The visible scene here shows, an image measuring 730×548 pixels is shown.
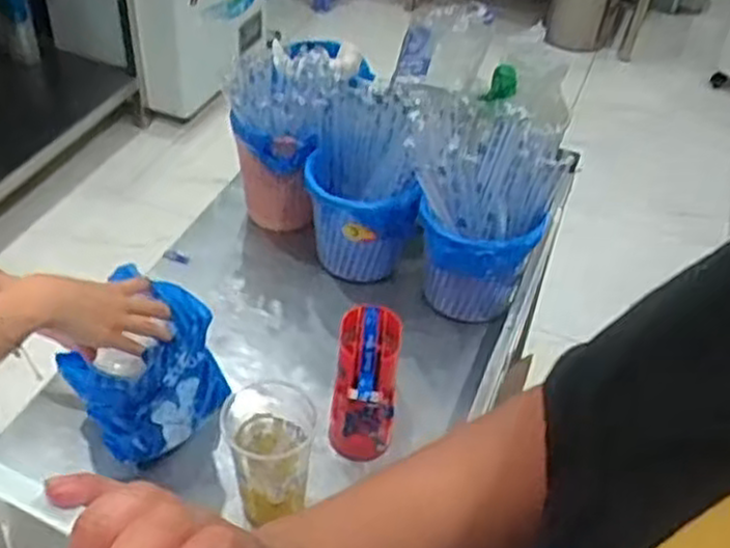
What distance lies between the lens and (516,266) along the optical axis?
1001 mm

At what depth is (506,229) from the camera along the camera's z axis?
1.022m

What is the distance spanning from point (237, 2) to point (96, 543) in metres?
2.380

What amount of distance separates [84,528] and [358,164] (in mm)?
788

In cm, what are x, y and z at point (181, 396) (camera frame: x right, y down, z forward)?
(-19.3, 13.0, 84.4)

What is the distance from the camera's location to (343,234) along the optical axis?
3.402ft

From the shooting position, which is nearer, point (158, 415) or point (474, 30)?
point (158, 415)

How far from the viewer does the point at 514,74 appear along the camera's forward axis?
1.094 m

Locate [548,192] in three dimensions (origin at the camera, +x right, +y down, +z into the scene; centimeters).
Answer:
(21.8, -9.7, 98.0)

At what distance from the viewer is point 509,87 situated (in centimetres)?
110.8

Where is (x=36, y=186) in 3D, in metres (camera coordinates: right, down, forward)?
(-0.935, -0.250, 2.254)

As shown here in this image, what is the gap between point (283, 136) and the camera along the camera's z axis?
104.1cm

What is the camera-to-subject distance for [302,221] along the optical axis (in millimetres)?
1133

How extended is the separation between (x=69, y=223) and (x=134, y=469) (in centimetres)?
143.0

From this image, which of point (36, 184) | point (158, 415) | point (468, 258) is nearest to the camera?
point (158, 415)

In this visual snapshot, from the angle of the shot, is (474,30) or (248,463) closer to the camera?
(248,463)

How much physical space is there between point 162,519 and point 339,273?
0.792 metres

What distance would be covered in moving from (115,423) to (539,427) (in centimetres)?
50.5

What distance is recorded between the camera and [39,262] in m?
2.158

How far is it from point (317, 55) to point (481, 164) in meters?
0.297

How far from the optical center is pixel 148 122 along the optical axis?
2.524 meters

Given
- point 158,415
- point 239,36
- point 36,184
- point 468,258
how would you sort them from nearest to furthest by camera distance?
point 158,415
point 468,258
point 36,184
point 239,36

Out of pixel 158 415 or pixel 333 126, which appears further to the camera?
pixel 333 126
